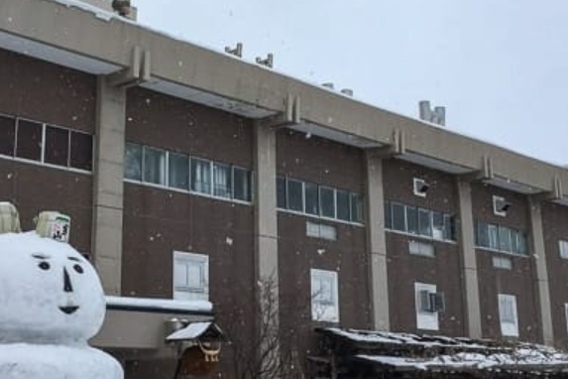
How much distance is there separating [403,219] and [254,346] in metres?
9.82

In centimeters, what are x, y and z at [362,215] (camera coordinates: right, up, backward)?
(269, -89, -3539)

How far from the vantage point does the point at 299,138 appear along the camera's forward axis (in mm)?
33657

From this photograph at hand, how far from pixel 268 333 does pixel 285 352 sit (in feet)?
3.79

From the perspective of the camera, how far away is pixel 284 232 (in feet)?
106

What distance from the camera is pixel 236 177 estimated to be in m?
31.1

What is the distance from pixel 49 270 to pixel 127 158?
1660cm

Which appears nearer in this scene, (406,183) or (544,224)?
(406,183)

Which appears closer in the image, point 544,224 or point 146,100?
point 146,100

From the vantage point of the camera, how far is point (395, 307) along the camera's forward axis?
35770 mm

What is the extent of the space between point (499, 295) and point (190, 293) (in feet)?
53.6

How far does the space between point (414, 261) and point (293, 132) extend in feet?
23.7

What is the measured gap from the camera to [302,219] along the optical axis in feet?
108

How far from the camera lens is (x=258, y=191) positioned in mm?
31288

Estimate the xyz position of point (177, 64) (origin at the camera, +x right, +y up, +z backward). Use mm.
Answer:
(-2947, 3453, -28041)

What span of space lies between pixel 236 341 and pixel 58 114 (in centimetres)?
834

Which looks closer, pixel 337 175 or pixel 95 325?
pixel 95 325

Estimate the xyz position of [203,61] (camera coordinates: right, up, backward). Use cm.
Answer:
(-229, 367, -2887)

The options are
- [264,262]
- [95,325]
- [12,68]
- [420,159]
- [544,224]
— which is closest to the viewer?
[95,325]

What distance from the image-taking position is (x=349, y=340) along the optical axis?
104ft

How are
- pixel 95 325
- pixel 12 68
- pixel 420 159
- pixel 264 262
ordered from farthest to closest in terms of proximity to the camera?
1. pixel 420 159
2. pixel 264 262
3. pixel 12 68
4. pixel 95 325

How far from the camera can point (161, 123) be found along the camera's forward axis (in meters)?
28.9

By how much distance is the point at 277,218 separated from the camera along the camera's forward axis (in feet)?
105
